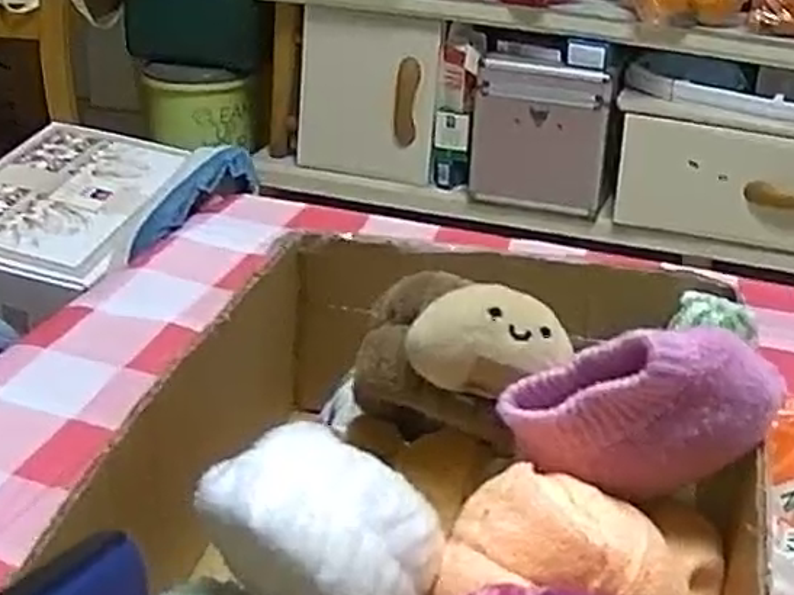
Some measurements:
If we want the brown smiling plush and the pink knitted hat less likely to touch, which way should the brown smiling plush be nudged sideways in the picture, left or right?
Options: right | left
left
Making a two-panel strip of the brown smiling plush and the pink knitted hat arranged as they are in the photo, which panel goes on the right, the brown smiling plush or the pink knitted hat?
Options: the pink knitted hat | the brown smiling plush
the pink knitted hat
